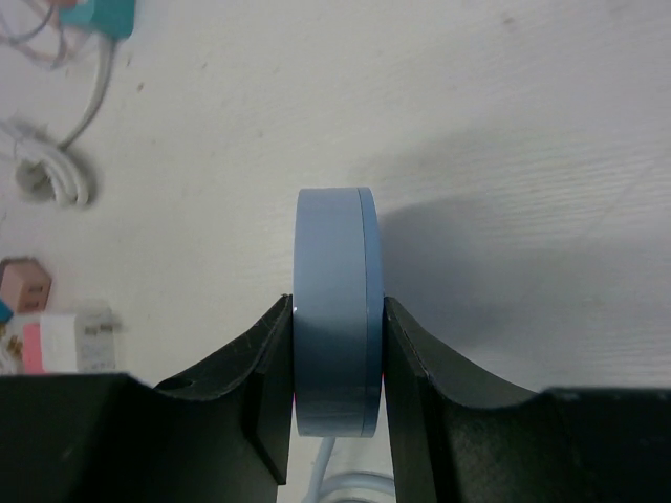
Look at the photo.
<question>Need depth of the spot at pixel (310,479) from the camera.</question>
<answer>10.1 in</answer>
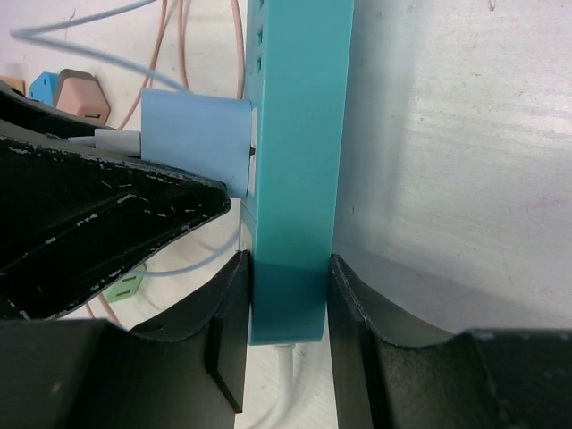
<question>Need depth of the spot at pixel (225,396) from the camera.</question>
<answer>3.4 in</answer>
